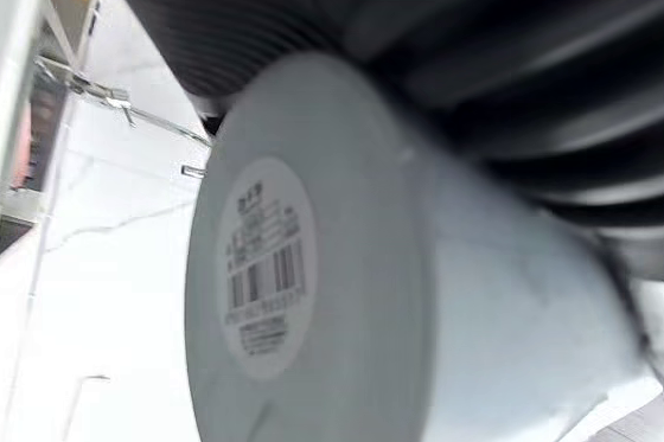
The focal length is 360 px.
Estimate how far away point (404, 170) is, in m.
0.05
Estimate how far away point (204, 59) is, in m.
0.08
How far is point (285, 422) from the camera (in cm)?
6.7
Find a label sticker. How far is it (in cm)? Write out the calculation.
Location: (266, 241)
Edges: (266, 158), (266, 378)
Span in pixels = 378 - 158 = 220 px
True span ≈ 4.5 cm
Depth = focal length × true span / span in pixels = 360 × 4.5 / 220 = 7.4 cm
